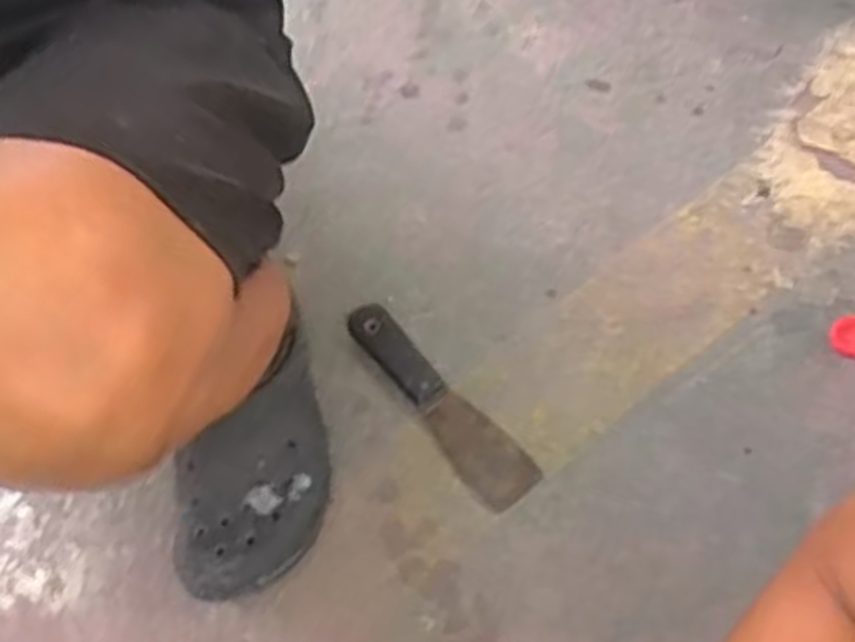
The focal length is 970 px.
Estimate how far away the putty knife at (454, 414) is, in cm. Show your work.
Edges: (349, 313), (522, 496)
True size across the line of sight ≈ 19.4 cm
Size in the image = √((522 - 349)² + (496 - 313)²) = 252 px
Depth = focal length × true size / size in the image = 970 × 19.4 / 252 = 74.7 cm
